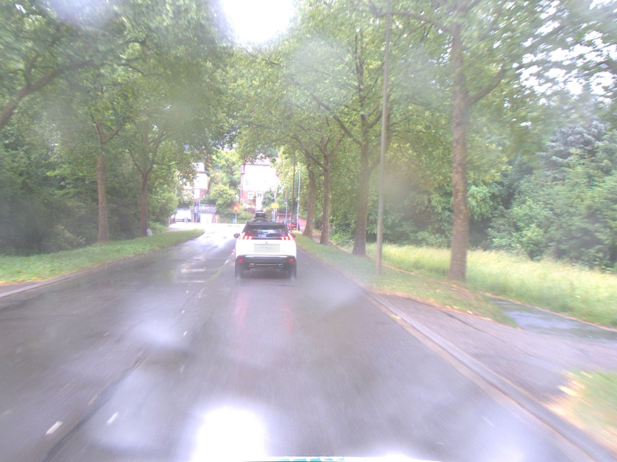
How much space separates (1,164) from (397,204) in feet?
153

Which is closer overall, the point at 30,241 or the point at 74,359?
the point at 74,359

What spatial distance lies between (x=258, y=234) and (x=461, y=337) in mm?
8953

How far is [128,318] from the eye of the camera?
31.7ft

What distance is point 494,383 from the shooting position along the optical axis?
628 cm

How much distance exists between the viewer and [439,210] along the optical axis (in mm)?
63179

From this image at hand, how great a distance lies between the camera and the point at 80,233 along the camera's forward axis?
51.8 meters

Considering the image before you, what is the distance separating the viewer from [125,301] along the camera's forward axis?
11.8 m

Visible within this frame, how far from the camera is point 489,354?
782cm

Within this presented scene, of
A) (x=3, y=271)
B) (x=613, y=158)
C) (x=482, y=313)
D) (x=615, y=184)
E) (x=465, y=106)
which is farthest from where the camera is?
(x=613, y=158)

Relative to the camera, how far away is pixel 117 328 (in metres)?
9.00

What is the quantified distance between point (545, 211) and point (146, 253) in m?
32.7

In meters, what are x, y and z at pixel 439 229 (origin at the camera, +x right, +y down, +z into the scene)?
(14.37, -0.14, 68.84)

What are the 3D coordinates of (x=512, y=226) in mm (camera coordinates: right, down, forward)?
(18293, -337, 56534)

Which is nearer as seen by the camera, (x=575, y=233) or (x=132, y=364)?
(x=132, y=364)

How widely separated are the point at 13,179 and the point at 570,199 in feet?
113

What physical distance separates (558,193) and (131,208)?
126ft

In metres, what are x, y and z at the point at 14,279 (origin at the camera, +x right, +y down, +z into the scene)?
(-7.12, 1.12, 14.89)

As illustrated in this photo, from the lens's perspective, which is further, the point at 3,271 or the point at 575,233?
the point at 575,233

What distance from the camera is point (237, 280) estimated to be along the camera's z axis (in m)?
16.3

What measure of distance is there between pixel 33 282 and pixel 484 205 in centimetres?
5263

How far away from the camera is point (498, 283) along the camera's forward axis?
2752 cm

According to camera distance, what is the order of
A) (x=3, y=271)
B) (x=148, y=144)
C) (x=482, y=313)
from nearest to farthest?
(x=482, y=313) < (x=3, y=271) < (x=148, y=144)
